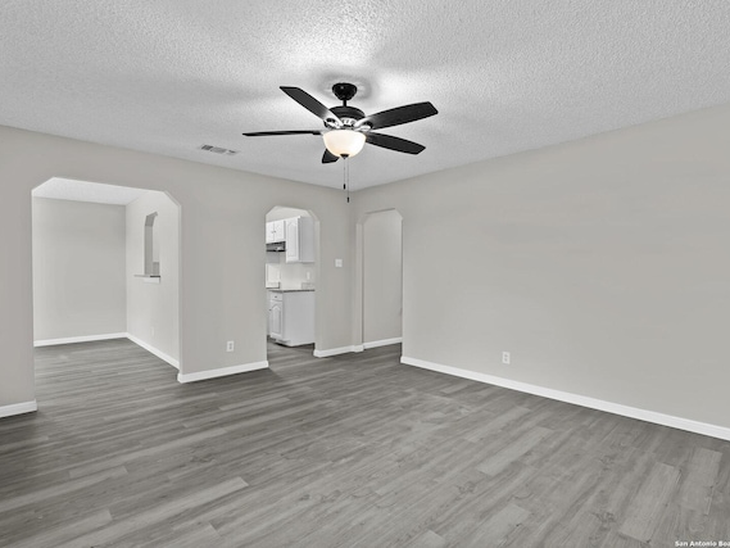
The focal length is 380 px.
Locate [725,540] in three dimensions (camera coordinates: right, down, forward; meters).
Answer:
(1.69, 1.25, 1.76)

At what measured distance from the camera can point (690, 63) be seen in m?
2.26

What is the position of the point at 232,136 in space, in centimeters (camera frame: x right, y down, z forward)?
(-123, -128, 361)

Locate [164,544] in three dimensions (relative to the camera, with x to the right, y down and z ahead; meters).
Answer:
(-0.92, 1.24, 1.79)

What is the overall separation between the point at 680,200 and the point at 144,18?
3818 millimetres

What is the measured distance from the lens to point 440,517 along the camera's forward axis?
1.97m

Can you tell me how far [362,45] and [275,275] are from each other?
6.11m

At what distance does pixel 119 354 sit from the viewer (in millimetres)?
5919

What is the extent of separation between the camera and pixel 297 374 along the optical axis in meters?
4.73

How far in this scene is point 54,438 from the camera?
2.97 metres

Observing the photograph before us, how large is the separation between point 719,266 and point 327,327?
443 centimetres

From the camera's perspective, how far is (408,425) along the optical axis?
10.3 ft

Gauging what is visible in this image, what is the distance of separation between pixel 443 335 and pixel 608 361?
1.83 metres

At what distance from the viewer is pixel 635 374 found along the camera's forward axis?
3220mm

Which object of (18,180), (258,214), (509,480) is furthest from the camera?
(258,214)

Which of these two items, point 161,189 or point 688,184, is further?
point 161,189

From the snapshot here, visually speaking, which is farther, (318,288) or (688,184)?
(318,288)

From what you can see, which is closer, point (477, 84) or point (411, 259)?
point (477, 84)

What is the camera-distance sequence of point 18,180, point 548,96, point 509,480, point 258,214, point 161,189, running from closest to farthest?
1. point 509,480
2. point 548,96
3. point 18,180
4. point 161,189
5. point 258,214

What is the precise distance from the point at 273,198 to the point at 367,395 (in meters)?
2.84

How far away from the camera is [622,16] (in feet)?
6.13

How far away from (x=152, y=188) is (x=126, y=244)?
4.04 meters

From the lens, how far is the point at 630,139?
127 inches
